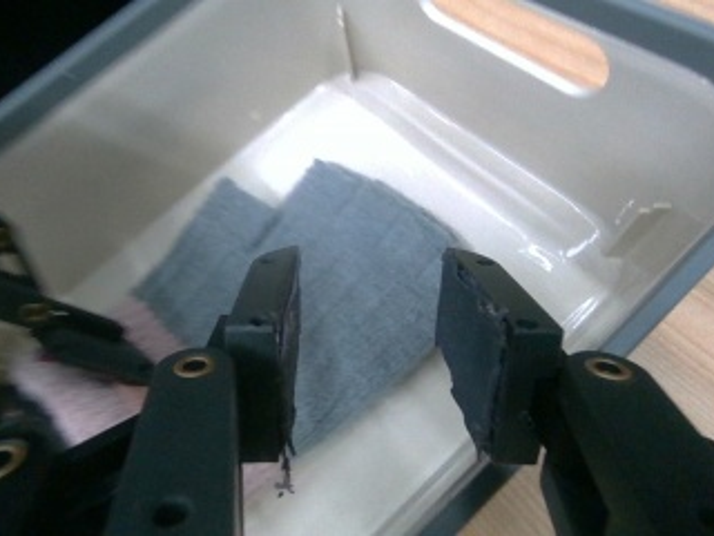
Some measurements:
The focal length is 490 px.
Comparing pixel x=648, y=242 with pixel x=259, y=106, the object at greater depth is pixel x=259, y=106.
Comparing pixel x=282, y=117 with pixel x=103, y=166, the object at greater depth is pixel x=282, y=117.
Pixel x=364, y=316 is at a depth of 19.0 cm.
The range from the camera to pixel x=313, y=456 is 18.3 cm.
